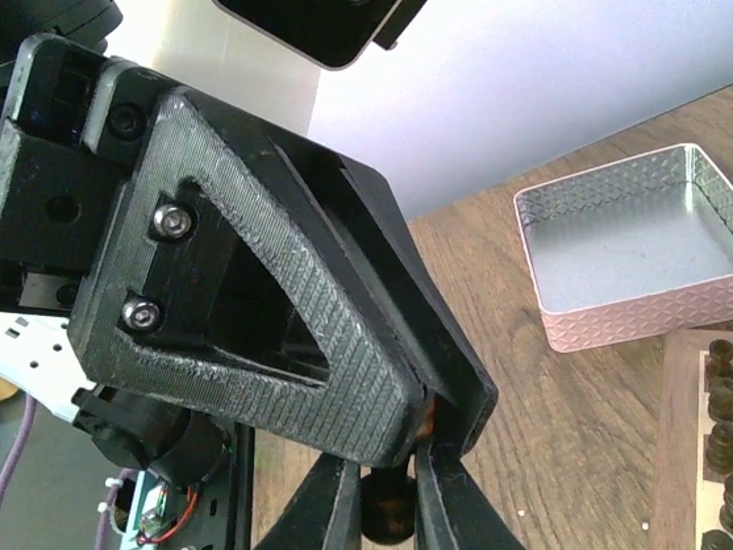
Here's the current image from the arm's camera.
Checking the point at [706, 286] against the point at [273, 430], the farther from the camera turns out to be the point at [706, 286].
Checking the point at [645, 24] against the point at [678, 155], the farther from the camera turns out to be the point at [645, 24].
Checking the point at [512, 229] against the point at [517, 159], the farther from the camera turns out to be the point at [517, 159].
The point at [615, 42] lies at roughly 605 millimeters from the camera.
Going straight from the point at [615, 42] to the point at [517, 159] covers 175 millimeters.
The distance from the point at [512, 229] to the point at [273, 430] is 502 millimeters.
